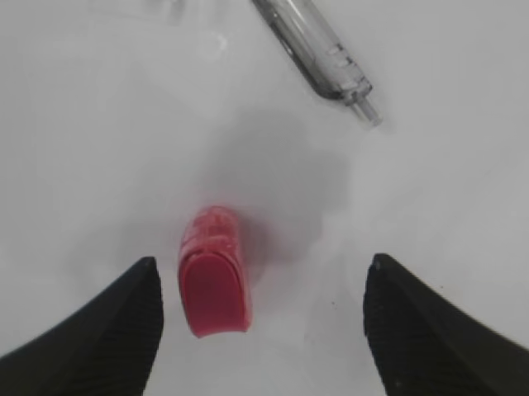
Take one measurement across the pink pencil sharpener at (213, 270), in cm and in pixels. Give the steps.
True span ≈ 2.0 cm
Edge pixels: (178, 276), (245, 266)
Apparent span = √((245 - 178)² + (276 - 266)²) = 68 px
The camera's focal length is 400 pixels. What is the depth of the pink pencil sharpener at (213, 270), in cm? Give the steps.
Depth = focal length · true span / apparent span = 400 · 2.0 / 68 = 11.8 cm
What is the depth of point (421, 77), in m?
0.14
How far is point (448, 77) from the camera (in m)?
0.14
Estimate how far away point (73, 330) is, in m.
0.08
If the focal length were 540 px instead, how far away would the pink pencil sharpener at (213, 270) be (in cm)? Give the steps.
Depth = focal length · true span / apparent span = 540 · 2.0 / 68 = 15.9 cm
